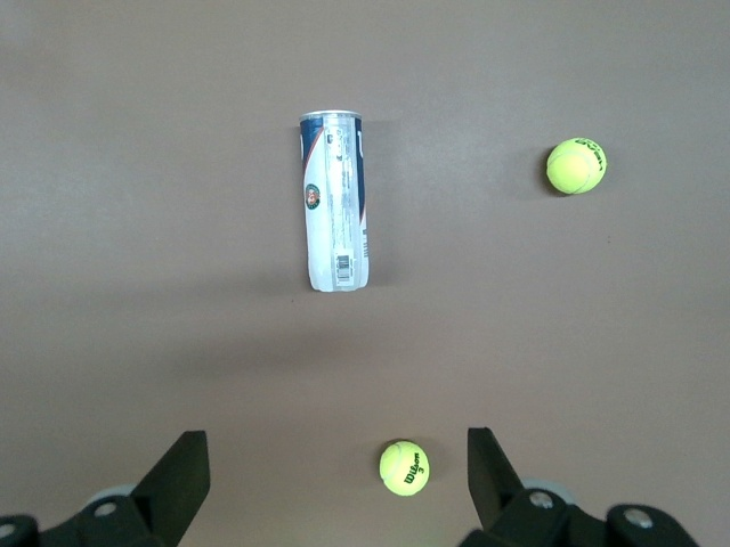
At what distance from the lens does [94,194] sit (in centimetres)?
58.1

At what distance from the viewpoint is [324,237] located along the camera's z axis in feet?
1.742

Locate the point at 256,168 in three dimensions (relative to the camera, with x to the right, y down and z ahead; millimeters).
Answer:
(-146, -140, 574)

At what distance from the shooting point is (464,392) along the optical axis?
61.8 centimetres

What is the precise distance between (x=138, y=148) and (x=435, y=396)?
0.519m

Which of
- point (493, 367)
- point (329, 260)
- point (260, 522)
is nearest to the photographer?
point (329, 260)

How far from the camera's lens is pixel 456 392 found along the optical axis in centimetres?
61.8

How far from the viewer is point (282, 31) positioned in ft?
1.790

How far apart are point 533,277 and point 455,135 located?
0.214 metres

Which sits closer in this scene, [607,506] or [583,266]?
[583,266]

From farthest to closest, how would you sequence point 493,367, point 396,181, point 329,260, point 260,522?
1. point 260,522
2. point 493,367
3. point 396,181
4. point 329,260

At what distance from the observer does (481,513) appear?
13.1cm

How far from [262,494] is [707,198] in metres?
0.737

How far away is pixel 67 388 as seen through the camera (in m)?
0.626

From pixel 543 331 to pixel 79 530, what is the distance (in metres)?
0.590

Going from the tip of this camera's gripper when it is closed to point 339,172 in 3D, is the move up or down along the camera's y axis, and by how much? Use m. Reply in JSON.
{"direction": "up", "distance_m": 0.180}

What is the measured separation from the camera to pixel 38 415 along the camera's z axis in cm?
63.3

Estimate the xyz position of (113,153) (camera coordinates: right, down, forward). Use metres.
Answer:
(-0.332, -0.160, 0.572)

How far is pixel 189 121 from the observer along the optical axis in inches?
22.22

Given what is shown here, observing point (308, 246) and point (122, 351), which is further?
point (122, 351)

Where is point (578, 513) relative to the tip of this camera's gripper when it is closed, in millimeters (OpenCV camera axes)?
(62, -2, -59)

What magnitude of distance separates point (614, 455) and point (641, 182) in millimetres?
385

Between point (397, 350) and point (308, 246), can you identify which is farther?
point (397, 350)

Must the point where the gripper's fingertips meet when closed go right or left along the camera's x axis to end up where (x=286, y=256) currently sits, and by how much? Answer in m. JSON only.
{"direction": "left", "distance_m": 0.098}

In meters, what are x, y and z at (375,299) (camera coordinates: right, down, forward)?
(0.011, 0.032, 0.599)

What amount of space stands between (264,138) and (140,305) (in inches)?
11.23

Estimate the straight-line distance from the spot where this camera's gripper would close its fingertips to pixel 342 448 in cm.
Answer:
50.9
